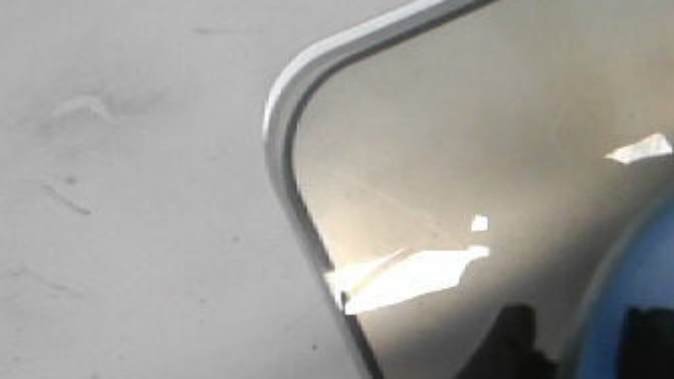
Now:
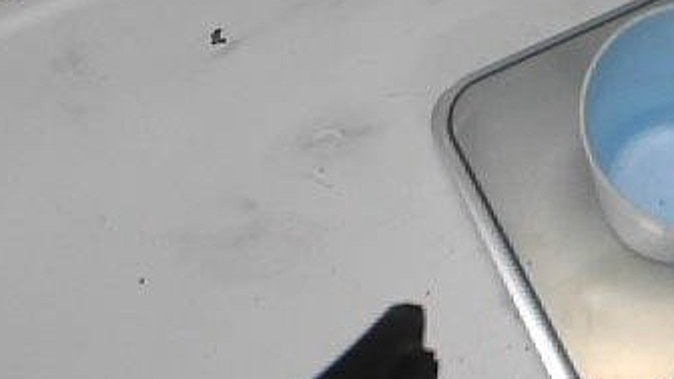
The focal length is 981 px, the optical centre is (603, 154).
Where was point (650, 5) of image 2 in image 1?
out of view
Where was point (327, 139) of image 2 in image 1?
[81, 116]
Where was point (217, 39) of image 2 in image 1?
out of view
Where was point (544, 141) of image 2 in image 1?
[482, 206]
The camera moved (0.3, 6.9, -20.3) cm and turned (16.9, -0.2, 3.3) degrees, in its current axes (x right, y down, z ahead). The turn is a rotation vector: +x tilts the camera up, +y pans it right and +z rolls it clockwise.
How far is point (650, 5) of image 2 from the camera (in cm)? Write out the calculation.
Same point in image 1: out of view, so can't triangulate
Estimated depth ≈ 39.8 cm
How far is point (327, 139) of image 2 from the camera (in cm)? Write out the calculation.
Same point in image 1: (81, 116)
Lens distortion: small
Corrected for the turn = (81, 116) rotated by (-16.9, 0.2, -3.3) degrees = (73, 442)
Shift in y = 442 - 139 = 303 px
Pixels from centre = 442 - 154 = 288 px
Depth = (focal length * move down - pixels from centre * move ahead) / shift = (981 * 6.9 - 288 * (-20.3)) / 303 = (6768.9 - (-5846.4)) / 303 = 12615.3 / 303 = 41.6 cm
